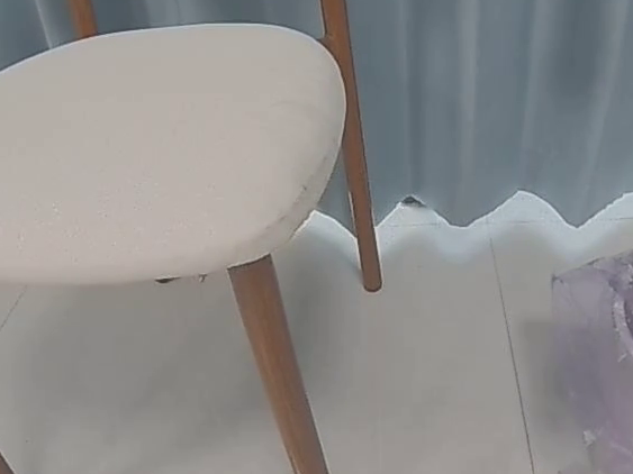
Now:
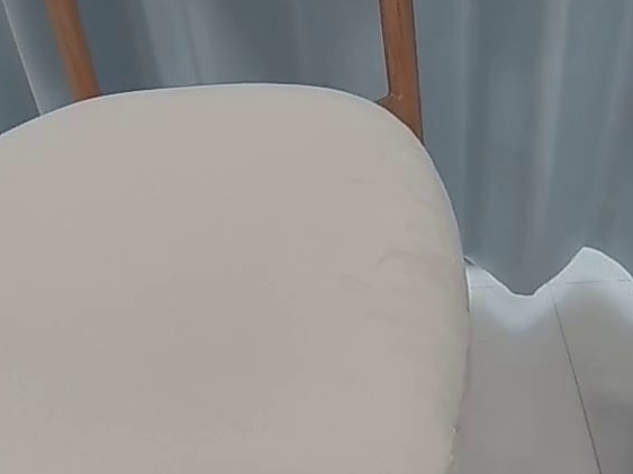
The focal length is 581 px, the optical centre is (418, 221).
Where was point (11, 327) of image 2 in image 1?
[33, 154]
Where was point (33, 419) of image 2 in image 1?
[44, 192]
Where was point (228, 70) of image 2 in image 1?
[203, 19]
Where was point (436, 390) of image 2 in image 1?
[292, 169]
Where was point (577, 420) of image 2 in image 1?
[499, 330]
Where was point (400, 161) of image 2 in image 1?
[309, 64]
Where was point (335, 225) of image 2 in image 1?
[253, 95]
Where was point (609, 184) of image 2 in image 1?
[536, 131]
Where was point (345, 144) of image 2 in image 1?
[273, 55]
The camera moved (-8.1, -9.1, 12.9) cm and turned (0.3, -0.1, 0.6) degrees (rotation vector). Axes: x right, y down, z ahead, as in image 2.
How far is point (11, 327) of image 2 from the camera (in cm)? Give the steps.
In image 1: (33, 154)
Lens distortion: too large to triangulate
Estimated depth ≈ 23.5 cm
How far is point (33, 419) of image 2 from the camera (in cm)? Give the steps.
In image 1: (44, 192)
Lens distortion: too large to triangulate
Estimated depth ≈ 19.7 cm
